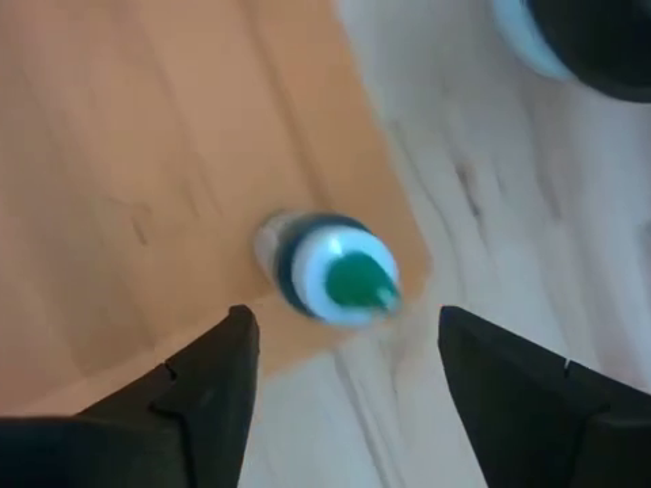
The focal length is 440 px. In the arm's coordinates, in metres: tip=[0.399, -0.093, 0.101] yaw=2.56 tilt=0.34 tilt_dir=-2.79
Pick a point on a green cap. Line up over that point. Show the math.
Green cap: at (339, 271)
Spot straight below the gripper: (342, 315)
Gap right in the picture: about 0.000 m
Gap up in the picture: about 0.011 m
Picture right, in the arm's axes = (cos(yaw), sin(yaw)) = (cos(2.56), sin(2.56)) = (-0.836, 0.549)
Picture up, in the arm's axes = (-sin(yaw), cos(yaw)) = (-0.549, -0.836)
Move = gap right * picture right + gap up * picture up = 0.000 * (-0.836, 0.549) + 0.011 * (-0.549, -0.836) = (-0.006, -0.009) m
Goal = tip + move = (0.399, -0.093) + (-0.006, -0.009) = (0.393, -0.102) m
Distance to move = sqrt((-0.006)^2 + (-0.009)^2) = 0.011 m
Lined up before moving (within 0.02 m)? 0.011 < 0.02, so yes
